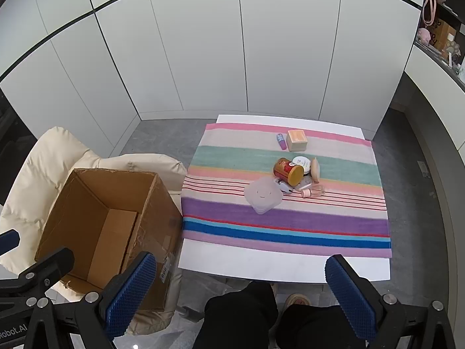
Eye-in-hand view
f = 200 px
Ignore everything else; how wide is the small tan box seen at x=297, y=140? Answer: approx. 6.5 centimeters
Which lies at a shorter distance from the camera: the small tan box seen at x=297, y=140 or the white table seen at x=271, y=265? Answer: the white table
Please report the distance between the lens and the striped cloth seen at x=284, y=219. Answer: approx. 50.0 centimeters
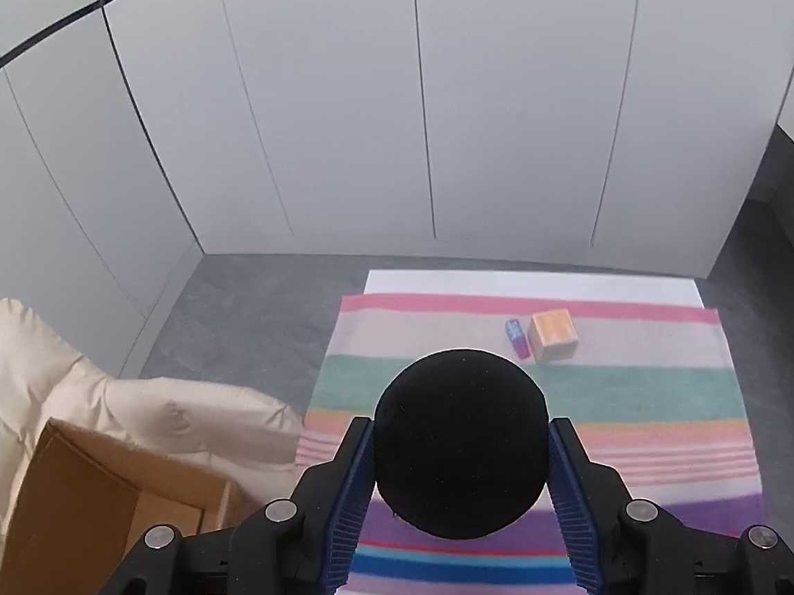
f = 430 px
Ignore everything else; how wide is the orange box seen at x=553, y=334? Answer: approx. 6.4 centimeters
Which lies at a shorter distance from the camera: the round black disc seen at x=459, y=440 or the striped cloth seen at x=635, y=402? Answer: the round black disc
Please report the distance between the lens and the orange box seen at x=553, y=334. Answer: approx. 53.6 centimeters
